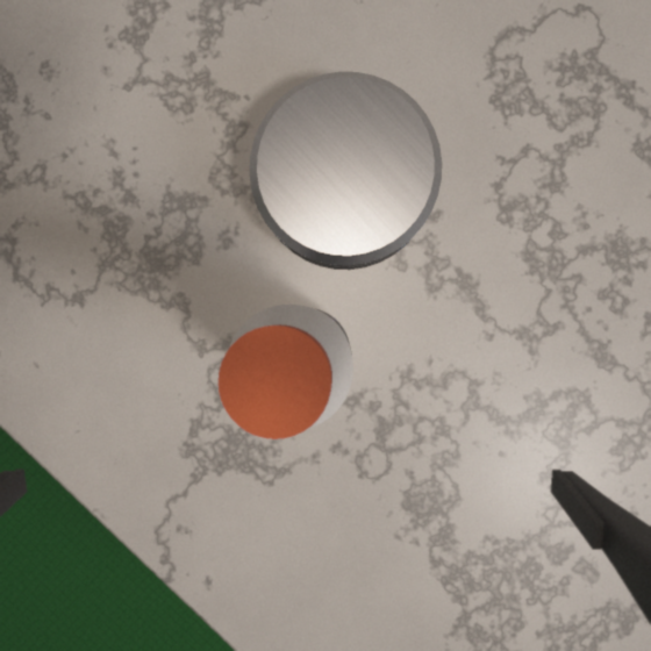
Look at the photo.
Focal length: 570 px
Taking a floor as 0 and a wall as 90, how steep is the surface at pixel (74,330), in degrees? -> 0
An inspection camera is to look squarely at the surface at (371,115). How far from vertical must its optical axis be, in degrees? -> 0
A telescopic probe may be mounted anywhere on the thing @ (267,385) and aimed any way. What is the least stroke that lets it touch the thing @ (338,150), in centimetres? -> 2.0
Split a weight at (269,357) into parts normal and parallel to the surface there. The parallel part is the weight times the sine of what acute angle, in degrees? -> 0
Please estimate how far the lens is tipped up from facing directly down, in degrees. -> 2
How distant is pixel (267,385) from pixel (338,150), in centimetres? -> 13.5
